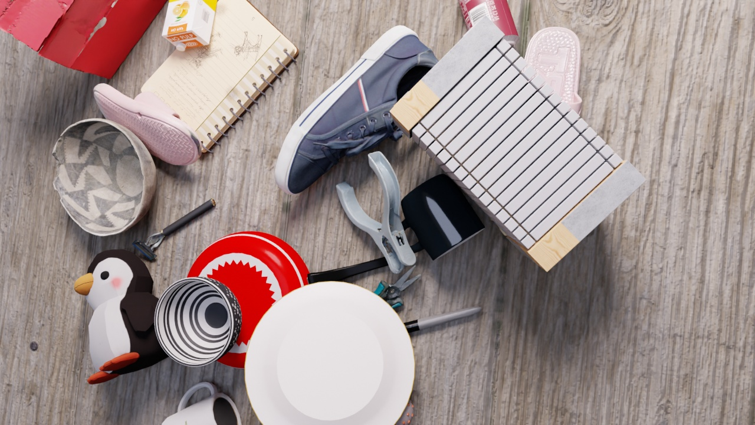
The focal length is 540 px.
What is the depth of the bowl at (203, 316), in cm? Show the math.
Endpoints: (197, 277), (197, 367)
Real span ≈ 12.6 cm
Span in the image = 367 − 277 = 90 px
Distance from the camera = focal length × real span ÷ span in the image = 540 × 12.6 ÷ 90 = 75.6 cm
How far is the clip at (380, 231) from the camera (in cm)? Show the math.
Endpoints: (369, 163), (416, 257)
Real span ≈ 15.3 cm
Span in the image = √((416 − 369)² + (257 − 163)²) = 105 px
Distance from the camera = focal length × real span ÷ span in the image = 540 × 15.3 ÷ 105 = 78.7 cm
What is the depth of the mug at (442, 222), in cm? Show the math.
Endpoints: (418, 185), (458, 245)
Real span ≈ 10.1 cm
Span in the image = √((458 − 418)² + (245 − 185)²) = 72 px
Distance from the camera = focal length × real span ÷ span in the image = 540 × 10.1 ÷ 72 = 75.8 cm
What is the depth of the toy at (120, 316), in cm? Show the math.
Endpoints: (106, 250), (126, 373)
Real span ≈ 19.1 cm
Span in the image = √((126 − 106)² + (373 − 250)²) = 125 px
Distance from the camera = focal length × real span ÷ span in the image = 540 × 19.1 ÷ 125 = 82.5 cm
